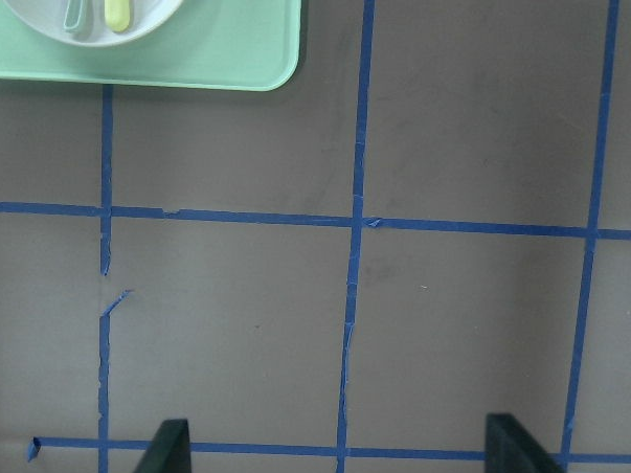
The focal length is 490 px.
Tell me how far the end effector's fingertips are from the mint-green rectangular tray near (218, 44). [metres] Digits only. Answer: 0.394
